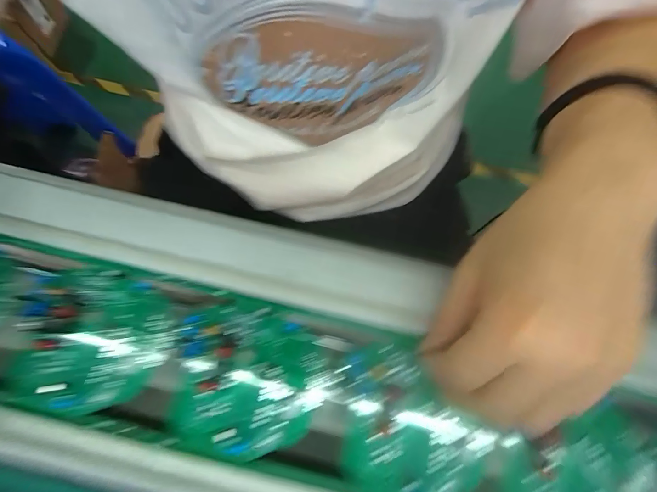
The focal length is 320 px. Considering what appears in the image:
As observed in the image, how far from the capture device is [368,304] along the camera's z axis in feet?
0.92

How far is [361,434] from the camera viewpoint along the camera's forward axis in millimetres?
191

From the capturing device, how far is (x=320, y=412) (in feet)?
0.64

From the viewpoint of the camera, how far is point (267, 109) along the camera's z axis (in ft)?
0.73

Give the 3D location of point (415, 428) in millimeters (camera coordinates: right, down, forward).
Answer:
(52, 110, 191)

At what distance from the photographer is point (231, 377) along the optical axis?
0.20m

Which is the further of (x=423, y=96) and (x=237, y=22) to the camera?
(x=423, y=96)

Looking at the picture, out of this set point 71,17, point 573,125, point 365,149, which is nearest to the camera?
point 573,125

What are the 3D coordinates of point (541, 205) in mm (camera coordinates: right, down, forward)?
(100, -19, 149)

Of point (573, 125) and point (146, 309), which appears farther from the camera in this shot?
point (146, 309)

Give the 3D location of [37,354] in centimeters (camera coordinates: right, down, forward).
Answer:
(-17.8, 6.6, 19.5)

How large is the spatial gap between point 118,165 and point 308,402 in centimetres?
90.8

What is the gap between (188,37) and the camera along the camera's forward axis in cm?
18.5

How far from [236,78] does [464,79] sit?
151 millimetres

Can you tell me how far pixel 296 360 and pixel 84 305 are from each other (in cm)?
14.1

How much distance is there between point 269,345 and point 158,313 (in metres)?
0.07

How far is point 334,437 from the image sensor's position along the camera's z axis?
0.624ft

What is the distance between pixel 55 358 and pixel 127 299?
5.1 cm

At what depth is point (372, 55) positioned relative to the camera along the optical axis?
0.19 meters

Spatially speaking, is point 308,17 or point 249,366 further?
point 249,366

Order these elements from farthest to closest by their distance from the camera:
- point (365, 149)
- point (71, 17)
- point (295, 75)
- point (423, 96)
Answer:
point (71, 17) > point (365, 149) > point (423, 96) > point (295, 75)

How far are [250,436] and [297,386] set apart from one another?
3.8 cm

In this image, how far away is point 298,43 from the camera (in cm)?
18.7
